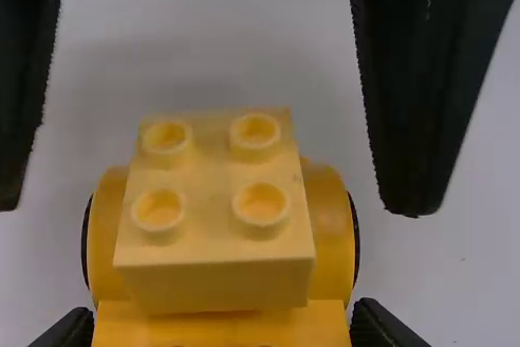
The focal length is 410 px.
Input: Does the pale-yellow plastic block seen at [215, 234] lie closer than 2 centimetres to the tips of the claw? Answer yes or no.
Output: No.
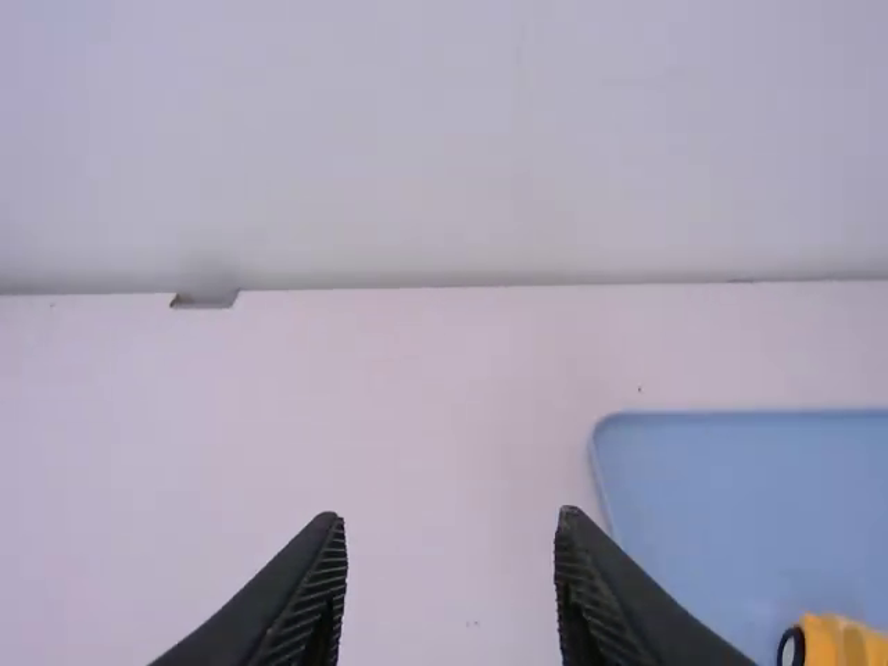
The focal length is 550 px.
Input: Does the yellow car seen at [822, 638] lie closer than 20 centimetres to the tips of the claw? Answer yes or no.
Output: No.
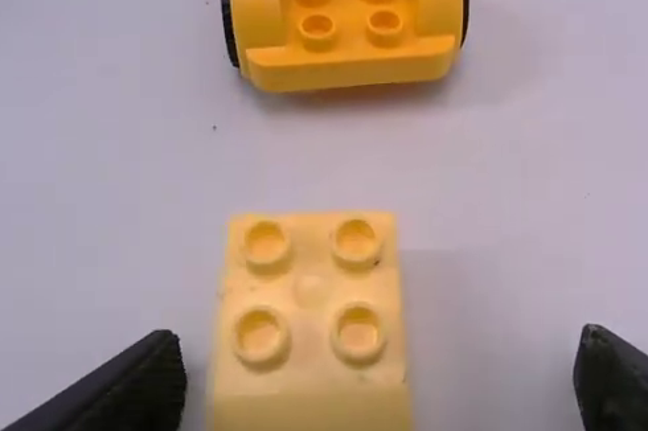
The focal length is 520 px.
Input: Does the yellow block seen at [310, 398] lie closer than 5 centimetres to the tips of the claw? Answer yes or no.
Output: Yes.
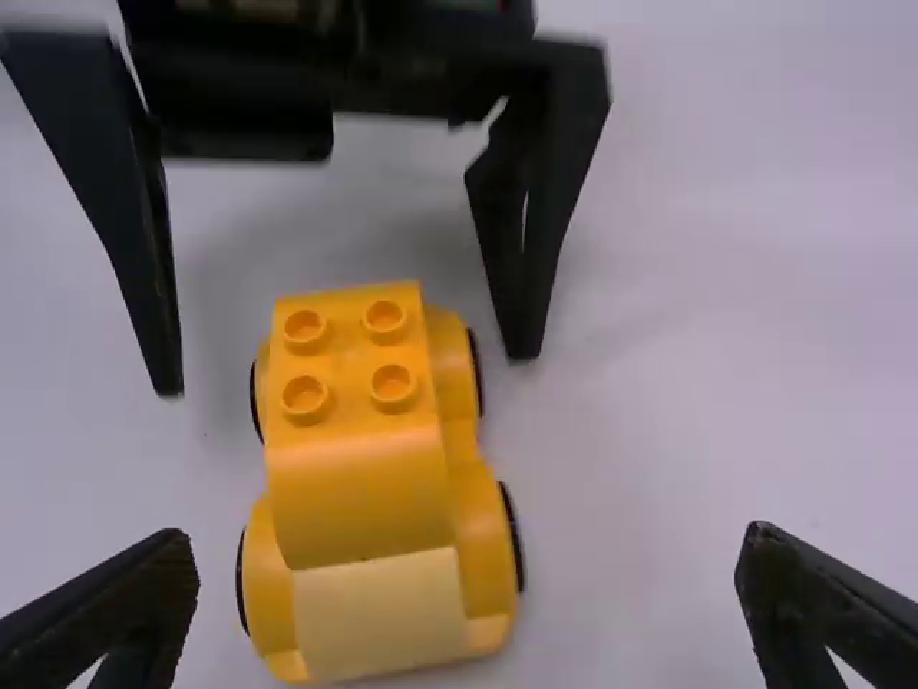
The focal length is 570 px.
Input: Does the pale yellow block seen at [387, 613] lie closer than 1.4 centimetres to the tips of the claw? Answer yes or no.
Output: No.
